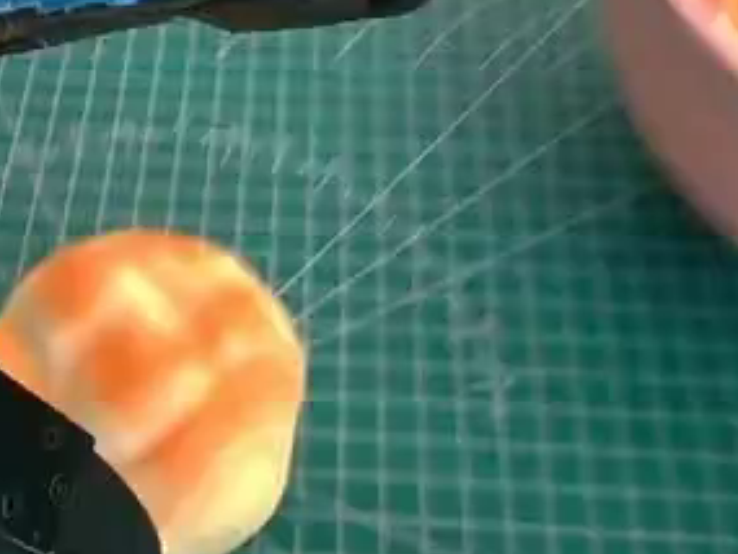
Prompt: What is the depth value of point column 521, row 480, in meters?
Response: 0.254

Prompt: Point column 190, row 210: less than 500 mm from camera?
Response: yes

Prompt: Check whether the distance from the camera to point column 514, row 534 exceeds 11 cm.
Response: yes

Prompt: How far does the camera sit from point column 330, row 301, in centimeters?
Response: 27.1

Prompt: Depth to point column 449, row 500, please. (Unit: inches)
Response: 9.8

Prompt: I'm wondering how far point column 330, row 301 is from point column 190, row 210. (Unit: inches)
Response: 1.8

